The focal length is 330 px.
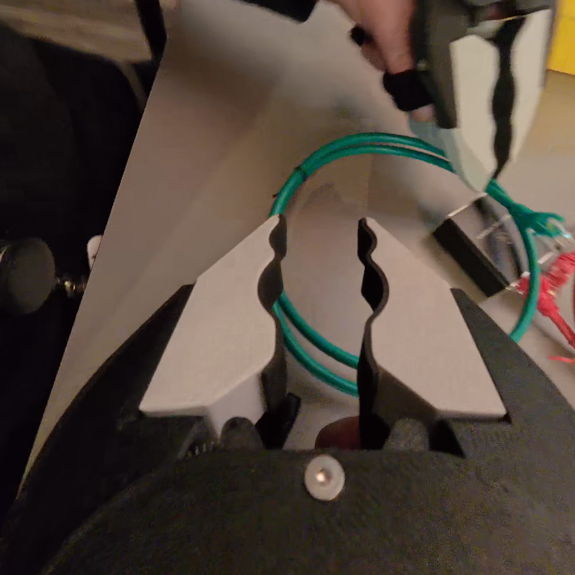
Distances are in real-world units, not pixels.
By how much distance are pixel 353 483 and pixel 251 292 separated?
5.4cm

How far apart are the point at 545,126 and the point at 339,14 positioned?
22.6 centimetres

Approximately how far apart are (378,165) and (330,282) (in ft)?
0.339

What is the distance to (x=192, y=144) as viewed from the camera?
0.220 m

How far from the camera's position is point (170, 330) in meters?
0.084

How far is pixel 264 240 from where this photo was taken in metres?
0.114

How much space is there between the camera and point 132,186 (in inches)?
8.07

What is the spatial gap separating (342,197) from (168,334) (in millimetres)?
168

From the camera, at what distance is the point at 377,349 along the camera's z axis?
0.246 ft

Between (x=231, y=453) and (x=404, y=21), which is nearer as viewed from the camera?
(x=231, y=453)

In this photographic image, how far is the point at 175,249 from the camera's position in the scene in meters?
0.195

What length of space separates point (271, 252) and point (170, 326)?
0.038 m

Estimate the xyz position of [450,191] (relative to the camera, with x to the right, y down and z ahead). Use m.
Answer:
(0.124, -0.074, 0.230)

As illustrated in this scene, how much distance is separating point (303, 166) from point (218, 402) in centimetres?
16.6

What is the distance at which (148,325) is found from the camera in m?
0.086

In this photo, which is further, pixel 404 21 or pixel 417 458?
pixel 404 21

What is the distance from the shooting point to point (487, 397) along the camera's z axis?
0.064 m

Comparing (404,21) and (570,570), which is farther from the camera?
(404,21)

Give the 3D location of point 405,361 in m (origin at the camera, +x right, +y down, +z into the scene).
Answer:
(0.026, 0.016, 0.072)

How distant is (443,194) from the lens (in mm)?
228

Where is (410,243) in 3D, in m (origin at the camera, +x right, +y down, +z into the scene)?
(0.084, -0.031, 0.211)
